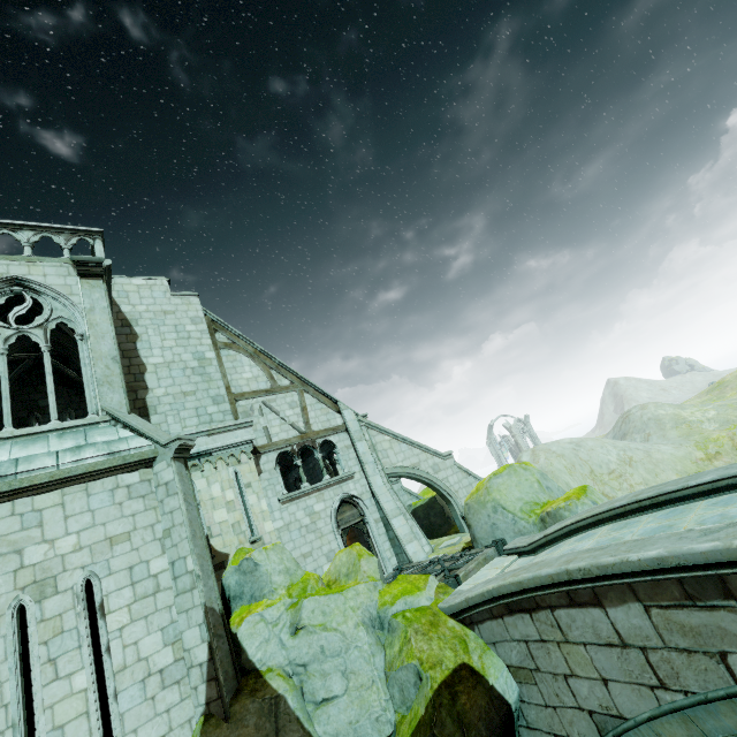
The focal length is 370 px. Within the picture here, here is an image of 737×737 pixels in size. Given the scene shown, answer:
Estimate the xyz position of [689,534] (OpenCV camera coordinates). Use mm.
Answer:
(4107, 2131, 4719)

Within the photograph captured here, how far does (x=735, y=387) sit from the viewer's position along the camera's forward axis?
161ft

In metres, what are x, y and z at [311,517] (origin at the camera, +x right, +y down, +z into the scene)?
(-2.19, 5.72, 14.13)

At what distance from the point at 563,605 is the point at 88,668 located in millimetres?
8318

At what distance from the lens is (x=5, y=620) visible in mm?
6414

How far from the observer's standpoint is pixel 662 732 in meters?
4.93

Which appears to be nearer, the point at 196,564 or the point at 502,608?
the point at 502,608

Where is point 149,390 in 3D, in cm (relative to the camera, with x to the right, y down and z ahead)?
(-766, 78, 1287)

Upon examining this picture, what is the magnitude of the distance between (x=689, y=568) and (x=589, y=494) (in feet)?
23.2

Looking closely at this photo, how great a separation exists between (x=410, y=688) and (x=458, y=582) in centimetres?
321

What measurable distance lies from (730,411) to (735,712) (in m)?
51.0

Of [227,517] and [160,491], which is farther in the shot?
[227,517]

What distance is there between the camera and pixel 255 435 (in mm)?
13305

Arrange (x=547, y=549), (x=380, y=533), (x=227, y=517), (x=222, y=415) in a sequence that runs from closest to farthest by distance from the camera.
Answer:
(x=547, y=549) → (x=227, y=517) → (x=222, y=415) → (x=380, y=533)

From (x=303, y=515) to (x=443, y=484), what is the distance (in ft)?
24.1

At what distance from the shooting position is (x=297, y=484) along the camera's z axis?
22859 millimetres

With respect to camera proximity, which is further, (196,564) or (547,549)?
(547,549)

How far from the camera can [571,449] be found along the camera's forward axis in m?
42.6

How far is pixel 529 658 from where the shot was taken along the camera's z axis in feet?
21.2

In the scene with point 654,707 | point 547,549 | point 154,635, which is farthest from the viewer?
point 547,549

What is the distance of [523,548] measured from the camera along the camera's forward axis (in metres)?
9.66

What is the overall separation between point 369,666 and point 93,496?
6.71 metres

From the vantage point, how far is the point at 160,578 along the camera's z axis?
304 inches
